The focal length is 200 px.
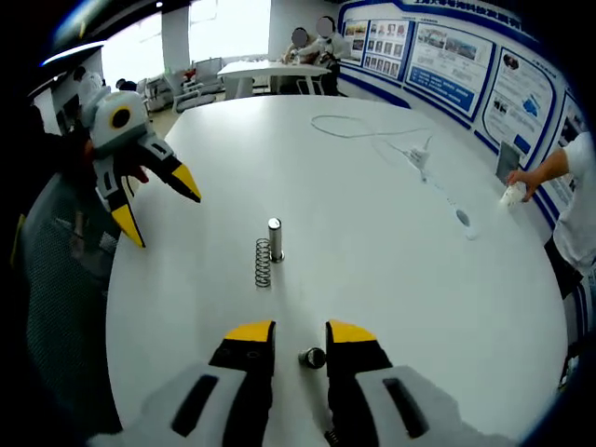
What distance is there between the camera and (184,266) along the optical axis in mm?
194

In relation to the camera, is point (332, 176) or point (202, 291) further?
point (332, 176)

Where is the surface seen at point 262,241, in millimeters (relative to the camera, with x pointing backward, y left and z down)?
(-214, 43, 15)

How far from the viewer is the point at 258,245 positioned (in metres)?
0.212

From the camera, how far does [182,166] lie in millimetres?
185

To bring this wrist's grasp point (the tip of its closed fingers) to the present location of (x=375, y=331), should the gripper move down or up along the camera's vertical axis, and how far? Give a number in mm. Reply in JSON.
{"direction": "down", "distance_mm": 41}

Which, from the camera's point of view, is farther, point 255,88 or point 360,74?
point 255,88

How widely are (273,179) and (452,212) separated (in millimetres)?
331

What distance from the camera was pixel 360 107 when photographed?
607mm

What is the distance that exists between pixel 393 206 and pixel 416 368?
231mm

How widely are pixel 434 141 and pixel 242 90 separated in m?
1.884

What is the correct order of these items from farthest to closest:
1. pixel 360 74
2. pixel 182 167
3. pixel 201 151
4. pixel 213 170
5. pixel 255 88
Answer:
pixel 255 88 > pixel 360 74 > pixel 201 151 > pixel 213 170 > pixel 182 167

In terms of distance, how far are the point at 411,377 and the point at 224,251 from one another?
0.210 m

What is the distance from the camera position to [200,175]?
11.55 inches

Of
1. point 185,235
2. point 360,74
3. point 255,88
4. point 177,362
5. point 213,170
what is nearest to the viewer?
point 177,362

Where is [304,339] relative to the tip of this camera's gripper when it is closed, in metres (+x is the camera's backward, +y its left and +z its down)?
(-0.036, 0.002, 0.041)

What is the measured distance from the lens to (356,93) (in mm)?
2957

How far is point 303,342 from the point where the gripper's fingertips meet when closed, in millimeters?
55

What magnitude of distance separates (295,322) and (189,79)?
390.5 centimetres

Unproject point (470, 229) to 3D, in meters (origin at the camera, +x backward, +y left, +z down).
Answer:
(-0.271, -0.322, 0.002)

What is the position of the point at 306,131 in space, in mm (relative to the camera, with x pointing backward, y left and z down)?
(-414, -12, -222)

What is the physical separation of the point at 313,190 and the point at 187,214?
18.5cm

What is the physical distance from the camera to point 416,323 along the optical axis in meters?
0.171

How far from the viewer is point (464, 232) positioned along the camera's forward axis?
264mm

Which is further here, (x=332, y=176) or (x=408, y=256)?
(x=332, y=176)

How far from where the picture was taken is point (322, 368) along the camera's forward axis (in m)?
0.144

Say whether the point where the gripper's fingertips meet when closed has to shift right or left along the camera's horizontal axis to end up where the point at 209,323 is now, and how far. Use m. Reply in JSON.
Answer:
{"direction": "left", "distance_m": 0.093}
